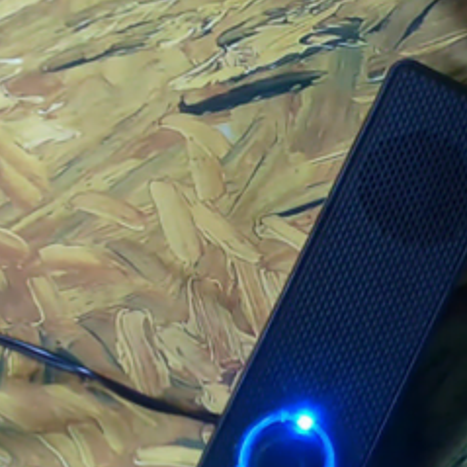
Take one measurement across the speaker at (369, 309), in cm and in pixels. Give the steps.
Actual span ≈ 5.7 cm
Endpoints: (293, 273), (428, 338)
Span in pixels = √((428 - 293)² + (338 - 273)²) = 150 px
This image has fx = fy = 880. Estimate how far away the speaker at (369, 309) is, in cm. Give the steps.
Depth = focal length × actual span / span in pixels = 880 × 5.7 / 150 = 33.4 cm
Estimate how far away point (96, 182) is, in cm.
38.6
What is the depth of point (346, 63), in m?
0.389
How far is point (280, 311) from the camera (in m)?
0.330
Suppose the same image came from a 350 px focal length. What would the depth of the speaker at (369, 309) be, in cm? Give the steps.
Depth = focal length × actual span / span in pixels = 350 × 5.7 / 150 = 13.3 cm
